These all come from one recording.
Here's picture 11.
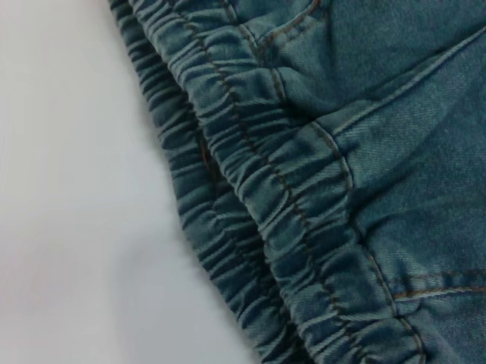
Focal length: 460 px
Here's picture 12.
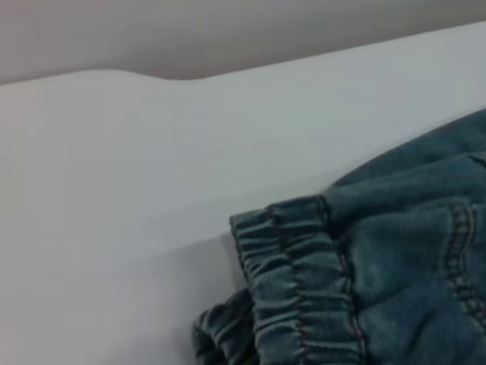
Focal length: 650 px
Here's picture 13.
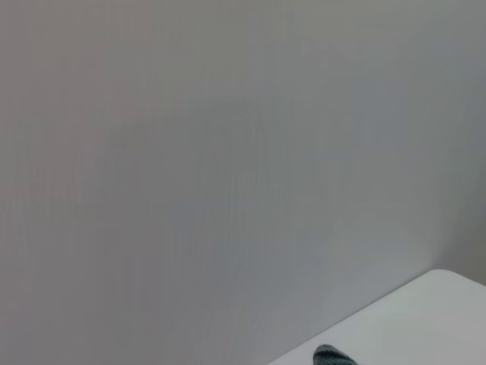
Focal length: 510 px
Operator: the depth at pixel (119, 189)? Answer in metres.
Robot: Depth: 0.385 m.
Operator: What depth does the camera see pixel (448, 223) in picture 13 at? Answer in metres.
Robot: Approximately 0.733 m.
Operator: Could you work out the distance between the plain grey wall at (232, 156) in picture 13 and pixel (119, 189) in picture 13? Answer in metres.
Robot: Around 0.107 m.
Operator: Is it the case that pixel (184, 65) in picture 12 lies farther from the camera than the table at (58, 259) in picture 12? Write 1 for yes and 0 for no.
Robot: 1
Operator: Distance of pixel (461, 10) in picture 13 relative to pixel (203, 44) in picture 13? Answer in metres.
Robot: Looks like 0.354 m.
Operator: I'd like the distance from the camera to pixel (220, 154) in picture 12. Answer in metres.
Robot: It's 0.346 m away.
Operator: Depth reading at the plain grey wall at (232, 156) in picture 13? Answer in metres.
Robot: I'd estimate 0.444 m.
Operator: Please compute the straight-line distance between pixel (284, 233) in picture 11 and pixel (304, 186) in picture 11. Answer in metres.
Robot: approx 0.022 m
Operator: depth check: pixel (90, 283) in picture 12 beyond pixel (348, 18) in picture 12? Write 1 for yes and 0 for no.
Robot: 0
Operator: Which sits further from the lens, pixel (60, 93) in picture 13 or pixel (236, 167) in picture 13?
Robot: Farther: pixel (236, 167) in picture 13
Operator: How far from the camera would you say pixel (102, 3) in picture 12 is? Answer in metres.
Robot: It's roughly 0.357 m from the lens.
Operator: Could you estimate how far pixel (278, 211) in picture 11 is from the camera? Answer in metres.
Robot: The depth is 0.197 m.
